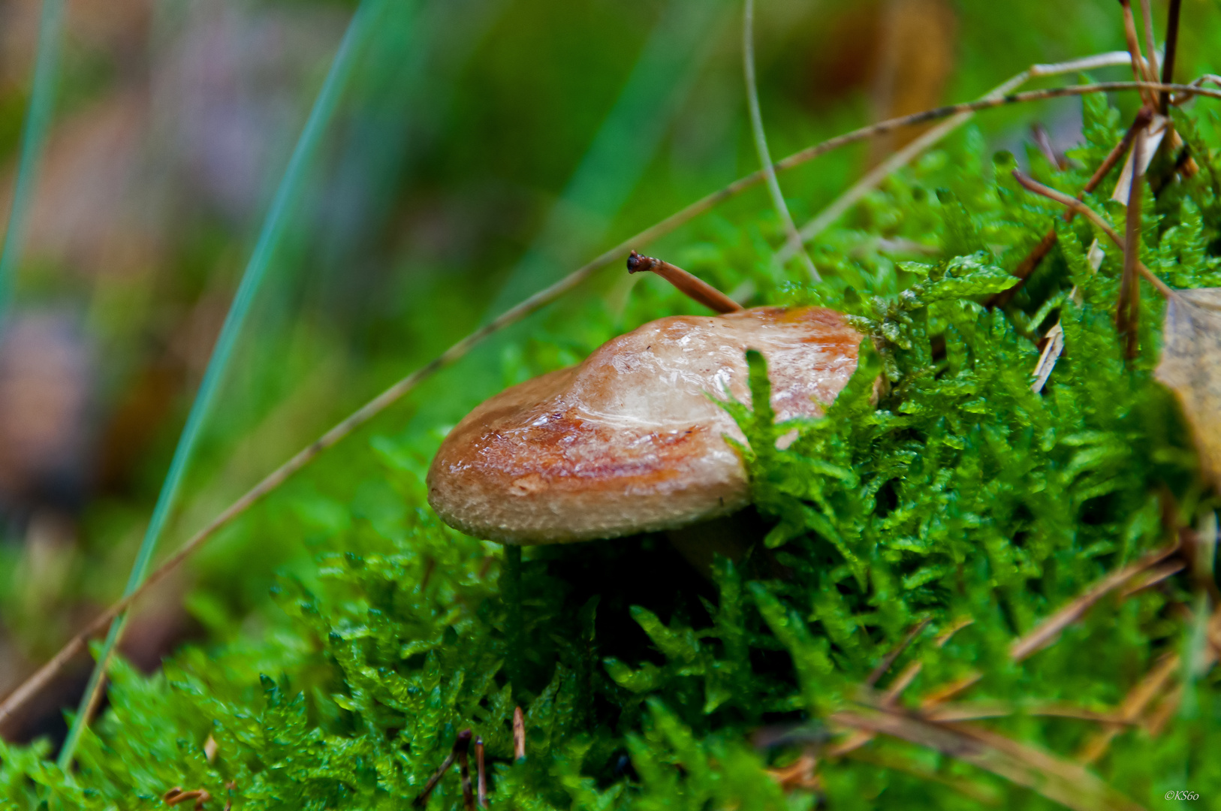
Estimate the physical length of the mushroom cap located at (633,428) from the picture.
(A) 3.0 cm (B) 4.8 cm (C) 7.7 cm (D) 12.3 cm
B
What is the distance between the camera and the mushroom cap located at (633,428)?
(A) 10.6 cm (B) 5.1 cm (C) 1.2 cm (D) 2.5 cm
A
